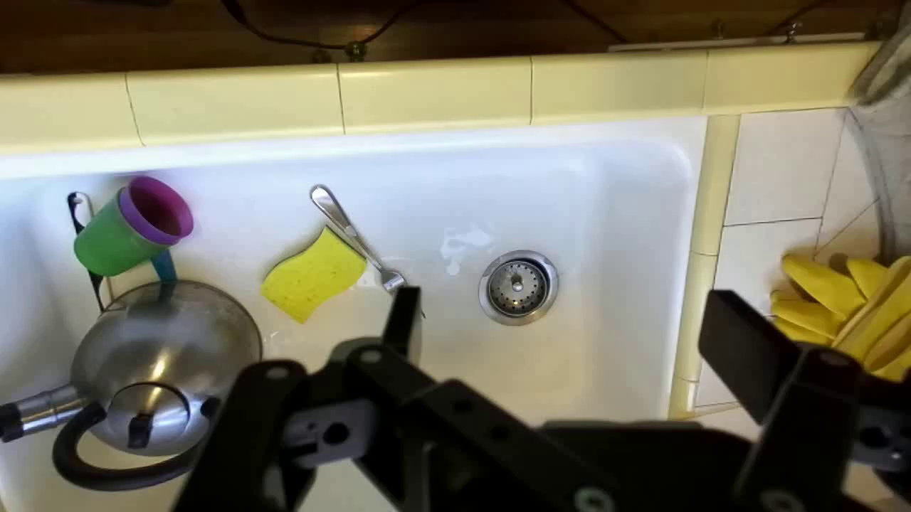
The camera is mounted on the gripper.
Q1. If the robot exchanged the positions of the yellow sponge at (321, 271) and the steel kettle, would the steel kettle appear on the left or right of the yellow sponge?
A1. right

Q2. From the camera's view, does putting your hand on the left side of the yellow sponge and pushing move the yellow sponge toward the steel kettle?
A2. no

